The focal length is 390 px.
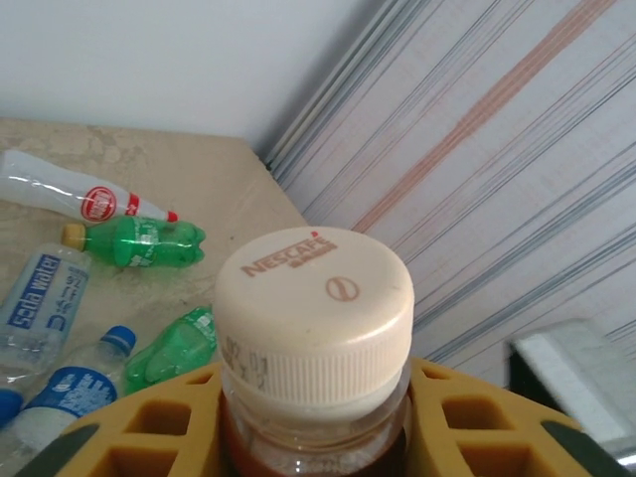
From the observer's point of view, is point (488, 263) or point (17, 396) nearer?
point (17, 396)

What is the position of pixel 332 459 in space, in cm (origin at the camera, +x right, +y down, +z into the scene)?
(0.3, 3.8, 6.6)

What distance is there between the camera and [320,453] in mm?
66

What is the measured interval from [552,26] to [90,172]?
2.382 ft

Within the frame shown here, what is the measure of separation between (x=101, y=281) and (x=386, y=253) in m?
0.45

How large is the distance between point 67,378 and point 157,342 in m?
0.09

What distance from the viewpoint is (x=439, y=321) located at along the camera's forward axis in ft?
2.48

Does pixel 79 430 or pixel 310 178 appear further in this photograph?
pixel 310 178

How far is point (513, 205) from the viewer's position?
2.174 ft

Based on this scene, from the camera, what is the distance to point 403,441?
0.07 meters

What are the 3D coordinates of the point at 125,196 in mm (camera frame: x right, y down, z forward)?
(-237, -50, 485)

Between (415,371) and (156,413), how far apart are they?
52mm

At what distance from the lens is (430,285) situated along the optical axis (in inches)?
29.85

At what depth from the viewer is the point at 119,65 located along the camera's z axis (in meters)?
0.56

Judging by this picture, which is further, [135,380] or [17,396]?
[135,380]

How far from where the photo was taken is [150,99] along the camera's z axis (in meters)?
0.64

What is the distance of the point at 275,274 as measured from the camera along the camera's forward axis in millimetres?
69
